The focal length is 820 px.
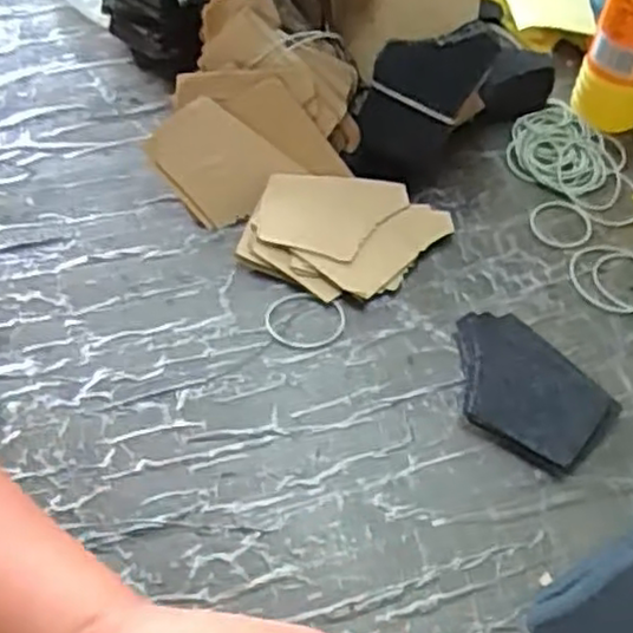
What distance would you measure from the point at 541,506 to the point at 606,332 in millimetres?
127

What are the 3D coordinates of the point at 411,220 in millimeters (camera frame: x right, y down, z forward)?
(63, -64, 539)

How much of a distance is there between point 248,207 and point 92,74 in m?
0.176

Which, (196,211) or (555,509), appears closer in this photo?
(555,509)

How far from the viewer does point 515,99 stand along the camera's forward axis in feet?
1.957

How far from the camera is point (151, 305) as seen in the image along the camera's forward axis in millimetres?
509

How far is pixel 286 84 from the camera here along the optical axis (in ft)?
1.735

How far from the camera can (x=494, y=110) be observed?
0.592m

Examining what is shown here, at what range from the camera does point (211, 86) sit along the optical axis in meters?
0.538

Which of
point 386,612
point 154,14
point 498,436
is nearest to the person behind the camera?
point 386,612

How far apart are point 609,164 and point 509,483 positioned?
0.869 feet

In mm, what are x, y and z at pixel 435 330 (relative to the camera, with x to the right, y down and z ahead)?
(74, 8, 503)

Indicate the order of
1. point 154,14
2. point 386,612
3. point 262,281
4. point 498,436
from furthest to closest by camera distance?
point 154,14 > point 262,281 > point 498,436 > point 386,612

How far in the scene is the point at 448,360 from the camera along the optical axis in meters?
0.493

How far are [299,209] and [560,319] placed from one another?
18.0 centimetres

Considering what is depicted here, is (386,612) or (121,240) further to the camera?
(121,240)

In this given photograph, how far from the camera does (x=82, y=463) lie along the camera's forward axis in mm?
444

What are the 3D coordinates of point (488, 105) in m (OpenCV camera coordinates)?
(0.124, -0.152, 0.586)

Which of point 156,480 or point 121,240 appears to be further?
point 121,240

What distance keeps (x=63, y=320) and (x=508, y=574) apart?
0.291 m

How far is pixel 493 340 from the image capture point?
0.489 m

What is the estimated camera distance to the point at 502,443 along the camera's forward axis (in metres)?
0.456

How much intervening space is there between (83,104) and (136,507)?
0.315 meters
